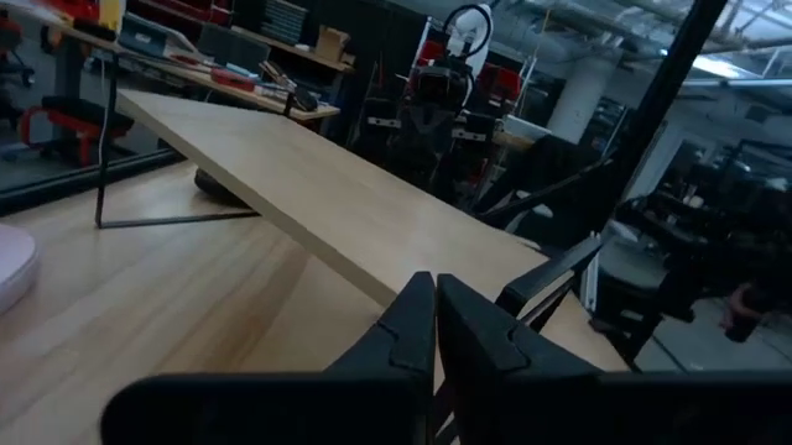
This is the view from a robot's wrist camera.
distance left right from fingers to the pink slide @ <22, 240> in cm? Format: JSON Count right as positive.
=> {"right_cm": -30.9}
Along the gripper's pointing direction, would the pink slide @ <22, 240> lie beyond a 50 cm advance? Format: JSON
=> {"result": false}
